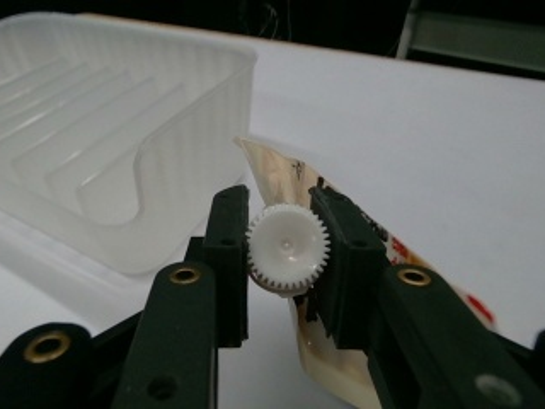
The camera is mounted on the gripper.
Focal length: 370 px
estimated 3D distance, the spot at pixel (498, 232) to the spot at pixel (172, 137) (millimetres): 210
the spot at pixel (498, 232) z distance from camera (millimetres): 246
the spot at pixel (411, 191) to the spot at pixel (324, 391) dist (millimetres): 158
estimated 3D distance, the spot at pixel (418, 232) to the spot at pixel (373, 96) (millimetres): 184
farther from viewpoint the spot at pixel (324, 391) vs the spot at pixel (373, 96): spot at pixel (373, 96)
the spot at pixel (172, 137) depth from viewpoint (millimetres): 175
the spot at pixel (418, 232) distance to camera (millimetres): 245
